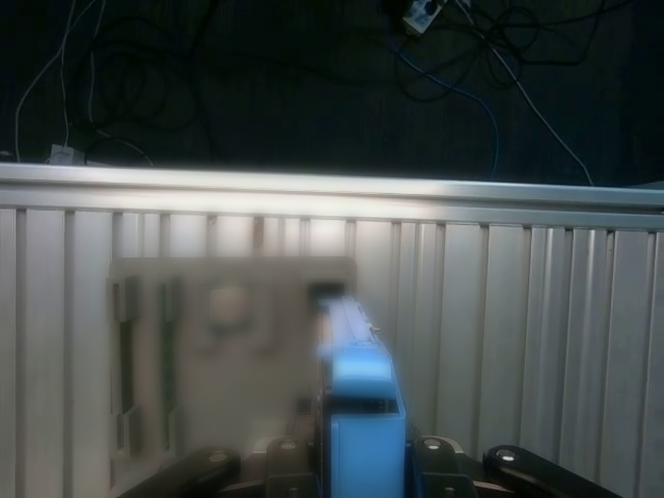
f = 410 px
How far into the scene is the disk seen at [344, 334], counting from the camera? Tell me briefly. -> I'd estimate 146 mm.
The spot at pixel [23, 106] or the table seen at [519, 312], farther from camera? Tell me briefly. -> the spot at pixel [23, 106]
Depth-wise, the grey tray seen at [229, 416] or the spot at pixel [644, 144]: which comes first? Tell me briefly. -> Looks like the grey tray seen at [229, 416].
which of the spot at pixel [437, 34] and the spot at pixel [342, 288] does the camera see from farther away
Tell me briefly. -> The spot at pixel [437, 34] sits farther back.
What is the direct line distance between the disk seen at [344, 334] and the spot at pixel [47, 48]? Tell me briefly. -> That's roughly 1406 mm.
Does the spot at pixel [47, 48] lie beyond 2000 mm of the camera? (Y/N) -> N.
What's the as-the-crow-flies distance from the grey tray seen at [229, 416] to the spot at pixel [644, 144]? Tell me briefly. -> My estimate is 1418 mm.
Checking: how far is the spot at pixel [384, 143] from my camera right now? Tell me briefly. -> The spot at pixel [384, 143] sits about 1177 mm away.
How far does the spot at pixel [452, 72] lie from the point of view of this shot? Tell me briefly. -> It's 1173 mm away.
